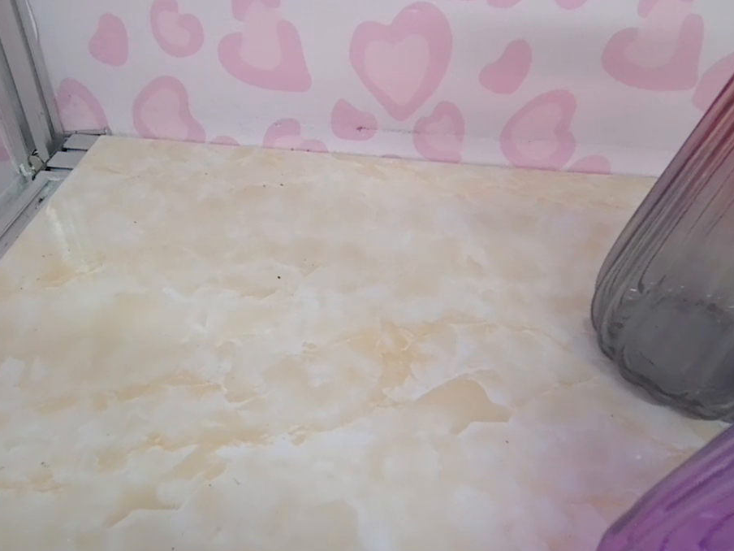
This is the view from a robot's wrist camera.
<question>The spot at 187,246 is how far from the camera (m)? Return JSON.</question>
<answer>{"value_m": 0.329}</answer>
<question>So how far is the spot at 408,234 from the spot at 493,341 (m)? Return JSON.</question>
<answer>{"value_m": 0.096}</answer>
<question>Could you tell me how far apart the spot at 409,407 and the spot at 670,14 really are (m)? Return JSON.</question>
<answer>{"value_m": 0.327}</answer>
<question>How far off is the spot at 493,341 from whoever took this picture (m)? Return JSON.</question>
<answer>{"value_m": 0.290}</answer>
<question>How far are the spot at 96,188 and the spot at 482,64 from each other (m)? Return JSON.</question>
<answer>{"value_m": 0.289}</answer>
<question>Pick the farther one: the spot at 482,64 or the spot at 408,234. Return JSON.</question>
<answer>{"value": "spot at 482,64"}</answer>
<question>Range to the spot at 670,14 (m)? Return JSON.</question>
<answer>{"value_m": 0.411}</answer>
